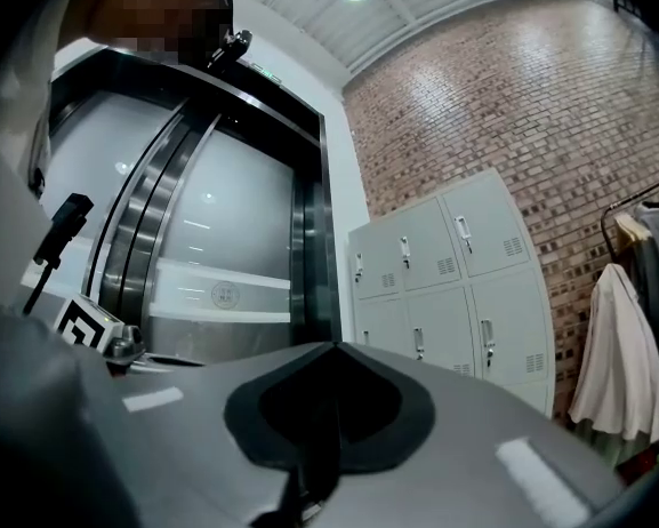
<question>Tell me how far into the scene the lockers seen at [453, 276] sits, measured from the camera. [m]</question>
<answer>0.552 metres from the camera.</answer>
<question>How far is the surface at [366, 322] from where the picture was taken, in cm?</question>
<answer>80.2 centimetres from the camera.</answer>
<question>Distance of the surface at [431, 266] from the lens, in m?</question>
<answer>About 0.625 metres from the camera.</answer>
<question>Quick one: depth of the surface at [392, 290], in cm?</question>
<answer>Estimated at 73.5 centimetres.</answer>
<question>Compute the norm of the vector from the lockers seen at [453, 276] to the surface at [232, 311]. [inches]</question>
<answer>34.7 inches</answer>
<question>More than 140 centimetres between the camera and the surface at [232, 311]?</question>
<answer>No.</answer>
